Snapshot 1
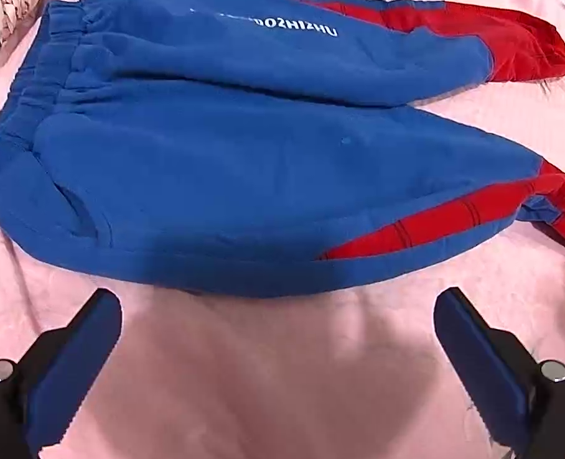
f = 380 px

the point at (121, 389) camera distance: 6.4 inches
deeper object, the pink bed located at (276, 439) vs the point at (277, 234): the point at (277, 234)
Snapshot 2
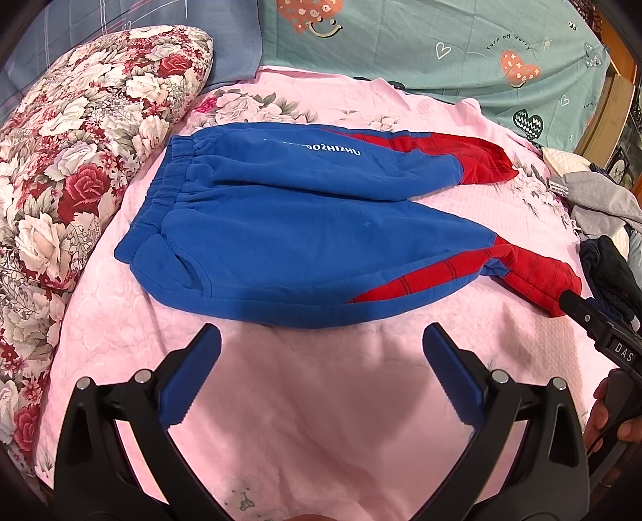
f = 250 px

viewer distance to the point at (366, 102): 17.0 inches
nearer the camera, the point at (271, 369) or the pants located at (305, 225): the point at (271, 369)
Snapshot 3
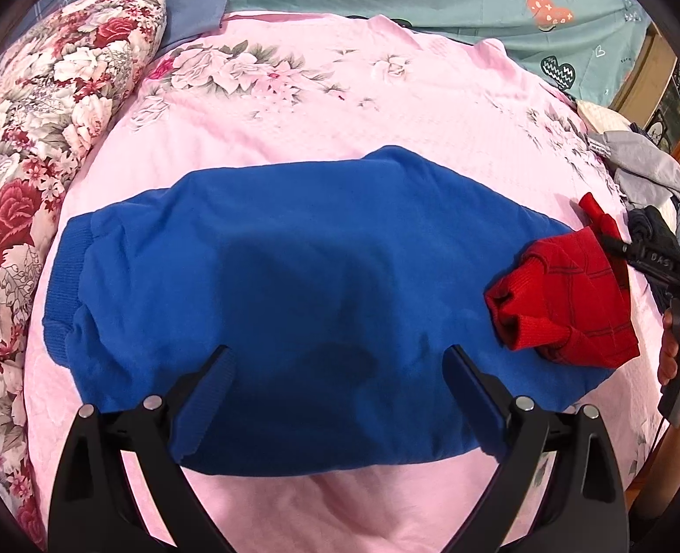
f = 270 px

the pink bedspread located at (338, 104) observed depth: 9.4 inches
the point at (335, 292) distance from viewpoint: 5.3 inches
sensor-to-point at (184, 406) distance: 2.6 inches
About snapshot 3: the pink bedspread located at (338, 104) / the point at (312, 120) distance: 1.6 inches
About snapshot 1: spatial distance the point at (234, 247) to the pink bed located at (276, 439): 3.8 inches
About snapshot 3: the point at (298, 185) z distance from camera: 6.4 inches
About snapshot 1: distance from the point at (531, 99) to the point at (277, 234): 13.6 inches
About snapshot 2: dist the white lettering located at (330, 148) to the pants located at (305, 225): 5.6 inches
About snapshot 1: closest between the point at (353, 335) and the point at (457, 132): the point at (353, 335)
